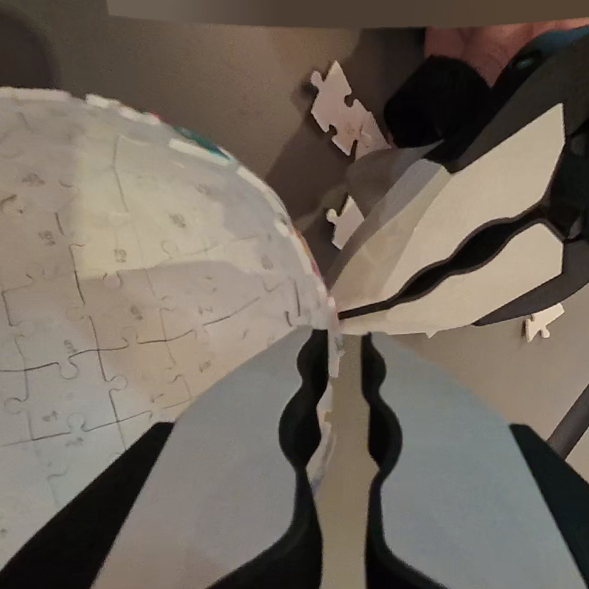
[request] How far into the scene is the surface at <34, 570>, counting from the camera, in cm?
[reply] 6.6cm
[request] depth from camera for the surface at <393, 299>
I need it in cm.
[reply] 15.8cm
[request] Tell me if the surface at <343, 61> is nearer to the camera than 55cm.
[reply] yes
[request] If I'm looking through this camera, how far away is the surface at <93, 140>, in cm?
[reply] 13.0cm
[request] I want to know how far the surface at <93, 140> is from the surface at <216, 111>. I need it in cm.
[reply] 11.1cm
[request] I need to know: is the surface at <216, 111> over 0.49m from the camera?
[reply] no
